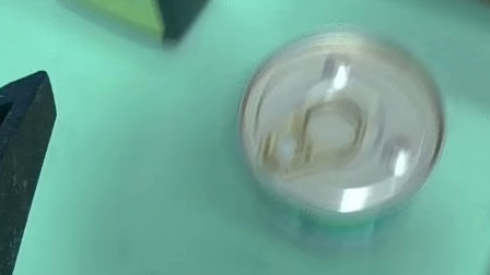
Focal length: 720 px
**Question:** What's the grasp width for the tin can seen at (342, 123)?
A: 7 cm B: 19 cm C: 33 cm D: 11 cm
**Answer:** A

